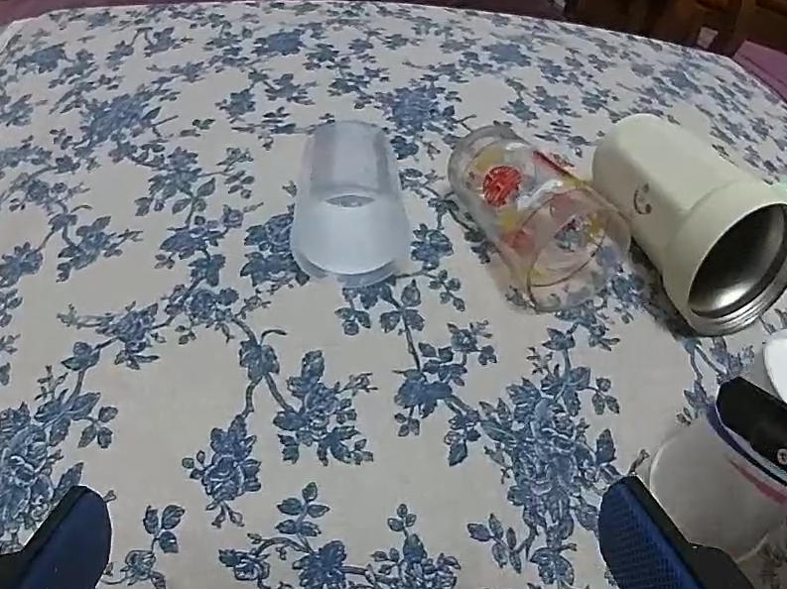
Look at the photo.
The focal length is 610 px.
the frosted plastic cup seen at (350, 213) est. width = 5.5 cm
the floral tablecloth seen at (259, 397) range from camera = 26.4 cm
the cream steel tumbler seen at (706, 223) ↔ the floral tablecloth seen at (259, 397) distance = 23.6 cm
